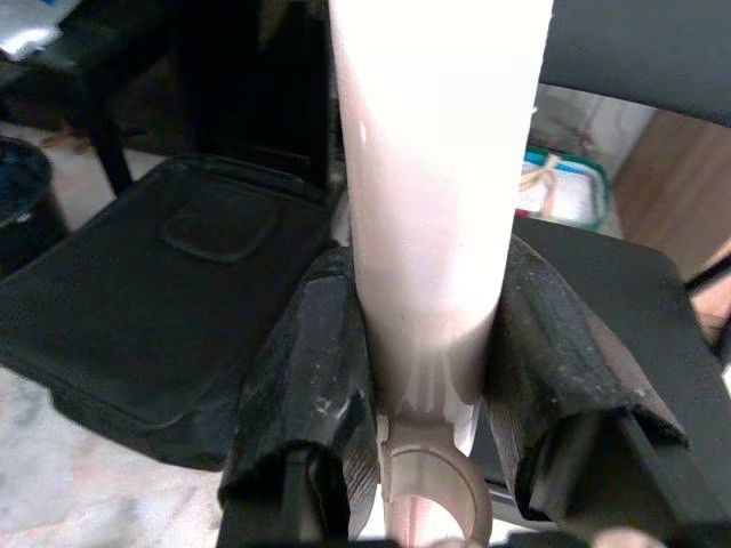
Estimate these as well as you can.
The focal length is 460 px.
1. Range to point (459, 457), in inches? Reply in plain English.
The camera is 2.8 inches from point (459, 457).
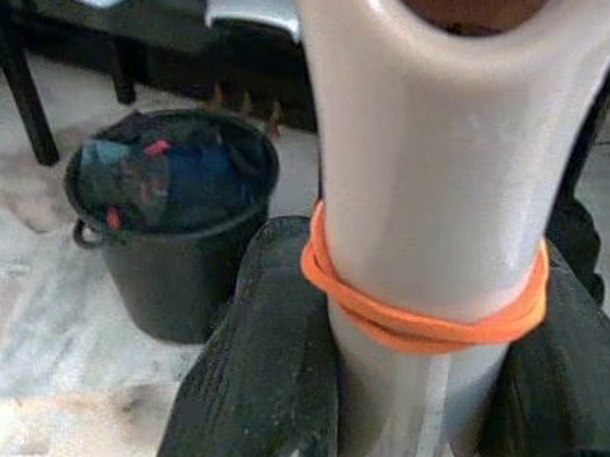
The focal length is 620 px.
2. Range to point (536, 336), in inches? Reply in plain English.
The camera is 2.8 inches from point (536, 336).
